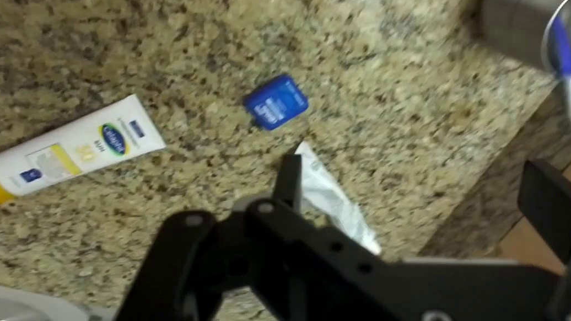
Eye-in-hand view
1. Distance of the granite sink counter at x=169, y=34 from the lens? Roughly is fine. Write numbers in words.
Three hundred fifty millimetres.
2. Teleop here, how wide is the small blue case so I can set the jaws? Roughly is fine. Write numbers in words.
Fifty-two millimetres.
3. Based on this photo, what's the distance between the granite sink counter and the small blue case at x=276, y=101? Roughly is fine. Write numbers in words.
One hundred nine millimetres.
